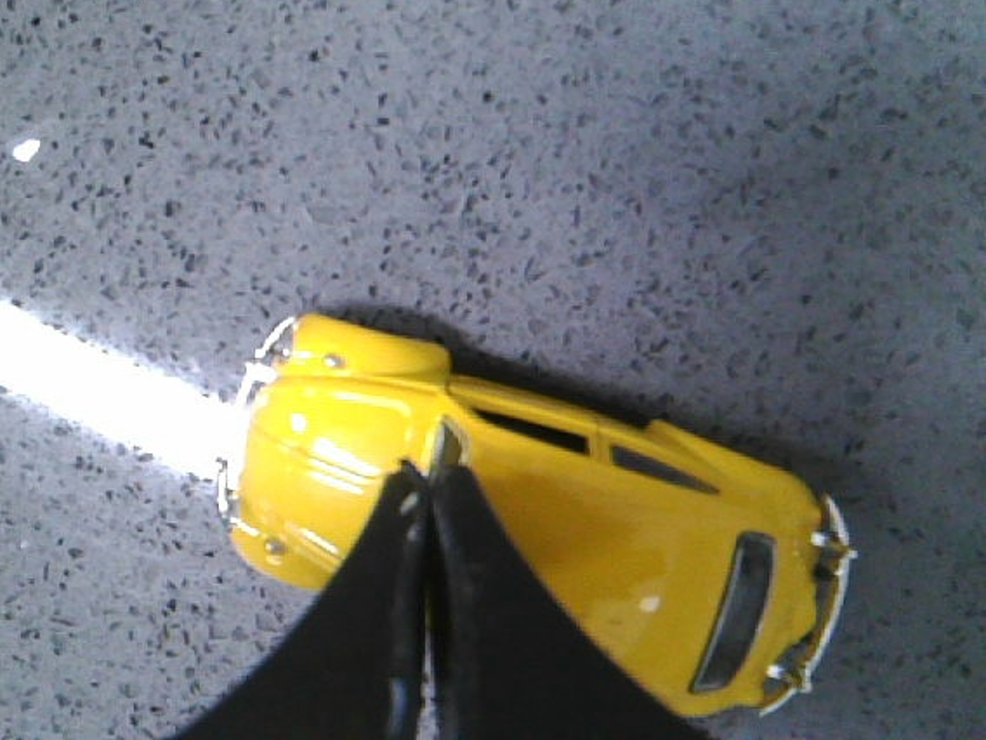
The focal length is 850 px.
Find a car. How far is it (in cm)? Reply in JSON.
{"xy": [695, 558], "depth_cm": 13.5}
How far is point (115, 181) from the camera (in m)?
0.174
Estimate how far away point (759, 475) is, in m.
0.145
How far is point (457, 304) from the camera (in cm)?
17.0
